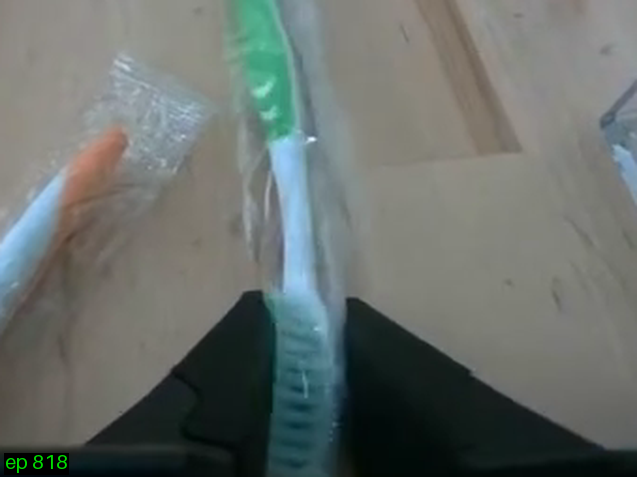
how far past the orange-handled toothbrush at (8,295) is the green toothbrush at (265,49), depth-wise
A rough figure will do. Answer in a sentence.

The depth offset of the green toothbrush at (265,49) relative to the orange-handled toothbrush at (8,295) is 3 centimetres.

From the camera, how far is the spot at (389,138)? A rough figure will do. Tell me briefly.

The camera depth at the spot at (389,138) is 12 centimetres.

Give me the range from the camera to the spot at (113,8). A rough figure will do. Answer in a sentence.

Judging by eye, the spot at (113,8) is 12 centimetres from the camera.

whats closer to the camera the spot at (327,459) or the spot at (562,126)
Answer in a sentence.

Between the spot at (327,459) and the spot at (562,126), the one more in the foreground is the spot at (327,459).

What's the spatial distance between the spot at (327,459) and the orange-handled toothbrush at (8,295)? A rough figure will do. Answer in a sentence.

The segment joining the spot at (327,459) and the orange-handled toothbrush at (8,295) has a length of 6 centimetres.

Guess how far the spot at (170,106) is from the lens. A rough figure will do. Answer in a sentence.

The spot at (170,106) appears at a camera distance of 12 centimetres.

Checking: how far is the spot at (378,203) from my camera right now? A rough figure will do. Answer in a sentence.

The spot at (378,203) appears at a camera distance of 12 centimetres.

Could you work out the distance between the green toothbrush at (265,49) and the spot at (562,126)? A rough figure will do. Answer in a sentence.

The green toothbrush at (265,49) and the spot at (562,126) are 6 centimetres apart.

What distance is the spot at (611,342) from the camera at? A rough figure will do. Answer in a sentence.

The z-distance from the camera to the spot at (611,342) is 11 centimetres.

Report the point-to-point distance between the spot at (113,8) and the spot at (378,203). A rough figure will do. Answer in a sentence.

The actual distance between the spot at (113,8) and the spot at (378,203) is close to 7 centimetres.

